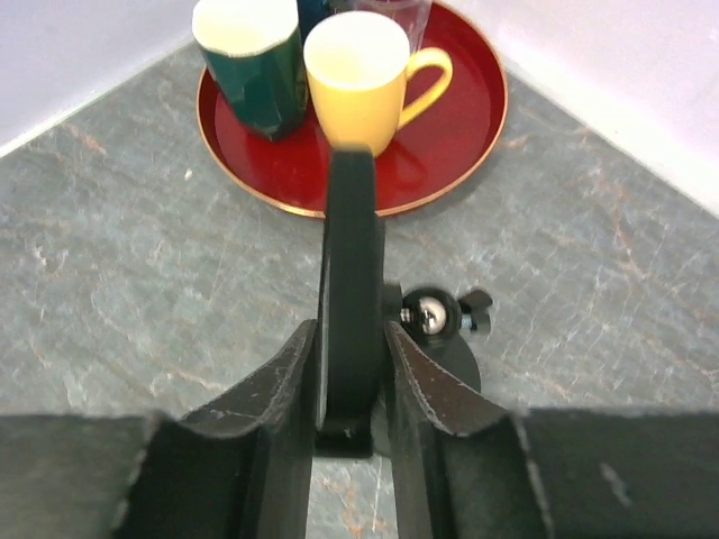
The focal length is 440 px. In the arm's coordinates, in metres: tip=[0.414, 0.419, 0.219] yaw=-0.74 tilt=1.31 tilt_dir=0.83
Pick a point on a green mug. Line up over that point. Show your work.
Green mug: at (248, 38)
Spot straight below the gripper: (352, 331)
Error right in the picture ≈ -0.080 m
Error up in the picture ≈ 0.258 m
Picture right, in the arm's axes = (cos(yaw), sin(yaw)) = (cos(-0.74), sin(-0.74)) = (0.738, -0.674)
Picture up, in the arm's axes = (-sin(yaw), cos(yaw)) = (0.674, 0.738)
Move = error right · picture right + error up · picture up = -0.080 · (0.738, -0.674) + 0.258 · (0.674, 0.738) = (0.115, 0.244) m
Target = tip + move = (0.414, 0.419) + (0.115, 0.244) = (0.529, 0.663) m
Distance to move = √(0.115² + 0.244²) = 0.270 m
Lined up to begin with (within 0.02 m)? 0.270 ≥ 0.02, so no
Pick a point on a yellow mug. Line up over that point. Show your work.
Yellow mug: at (361, 64)
Spot straight below the gripper: (352, 331)
Error right in the picture ≈ 0.006 m
Error up in the picture ≈ 0.240 m
Picture right, in the arm's axes = (cos(yaw), sin(yaw)) = (cos(-0.74), sin(-0.74)) = (0.738, -0.674)
Picture up, in the arm's axes = (-sin(yaw), cos(yaw)) = (0.674, 0.738)
Move = error right · picture right + error up · picture up = 0.006 · (0.738, -0.674) + 0.240 · (0.674, 0.738) = (0.166, 0.173) m
Target = tip + move = (0.414, 0.419) + (0.166, 0.173) = (0.580, 0.592) m
Distance to move = √(0.166² + 0.173²) = 0.240 m
Lined up to begin with (within 0.02 m)? 0.240 ≥ 0.02, so no
